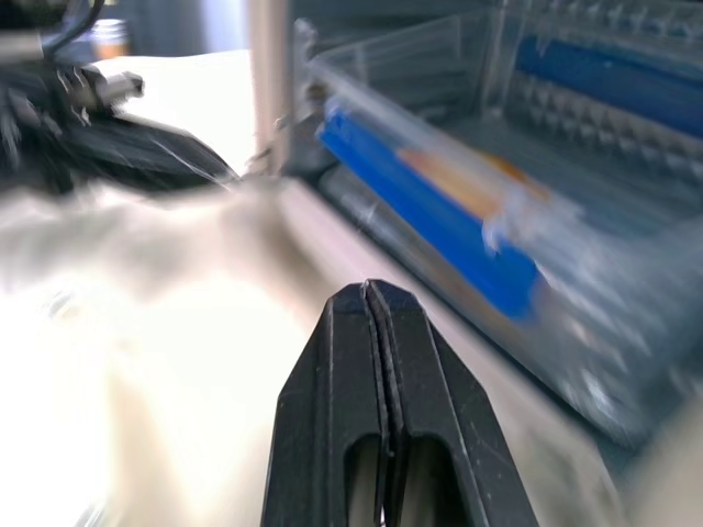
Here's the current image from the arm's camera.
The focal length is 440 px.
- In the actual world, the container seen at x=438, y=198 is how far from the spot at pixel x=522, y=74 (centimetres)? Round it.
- 22 centimetres
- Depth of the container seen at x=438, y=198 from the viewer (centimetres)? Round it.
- 16 centimetres
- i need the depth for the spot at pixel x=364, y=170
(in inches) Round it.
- 8 inches
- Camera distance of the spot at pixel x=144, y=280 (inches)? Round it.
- 9 inches
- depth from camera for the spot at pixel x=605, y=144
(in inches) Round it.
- 11 inches
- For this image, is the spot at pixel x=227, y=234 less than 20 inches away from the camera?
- Yes
